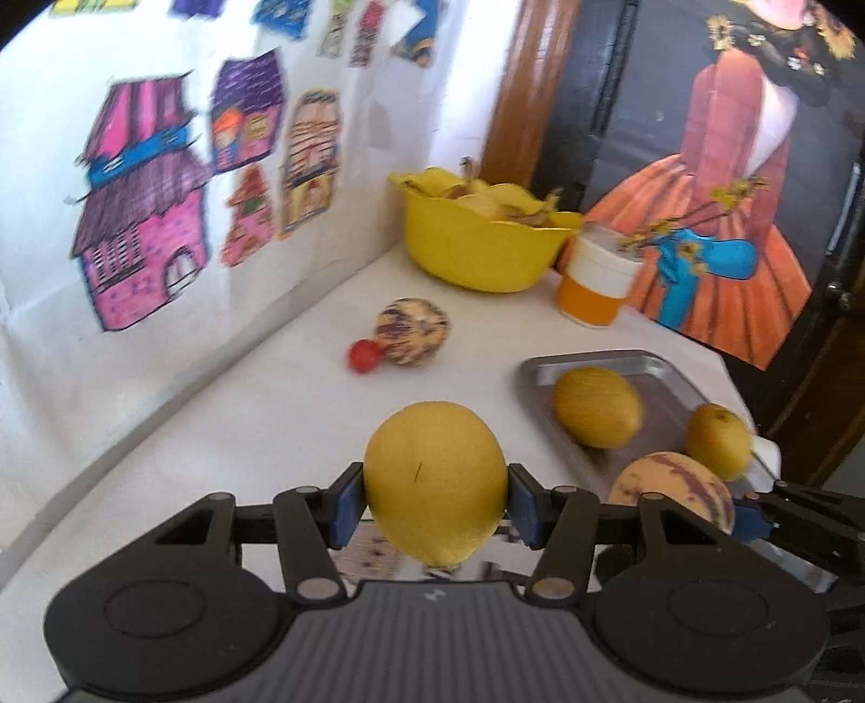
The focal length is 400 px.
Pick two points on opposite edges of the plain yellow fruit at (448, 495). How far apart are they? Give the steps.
True size ≈ 5.4 cm
Endpoints: (383, 422), (487, 540)
Apparent size = √((487 − 383)² + (540 − 422)²) = 157 px
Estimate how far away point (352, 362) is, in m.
0.28
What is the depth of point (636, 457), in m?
0.27
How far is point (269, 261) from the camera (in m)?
0.24
